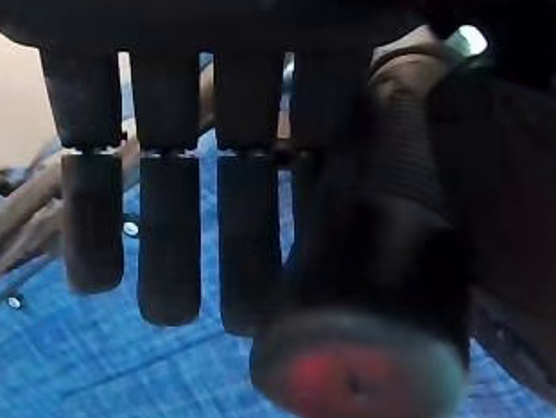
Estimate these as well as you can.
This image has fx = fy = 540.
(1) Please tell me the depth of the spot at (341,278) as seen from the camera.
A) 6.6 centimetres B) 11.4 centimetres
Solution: A
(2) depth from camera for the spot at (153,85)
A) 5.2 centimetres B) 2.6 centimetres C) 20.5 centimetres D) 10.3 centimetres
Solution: D
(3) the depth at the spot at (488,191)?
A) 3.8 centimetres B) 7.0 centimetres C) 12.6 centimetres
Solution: B
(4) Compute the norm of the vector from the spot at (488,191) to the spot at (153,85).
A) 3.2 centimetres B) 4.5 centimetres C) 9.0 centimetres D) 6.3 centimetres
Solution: D
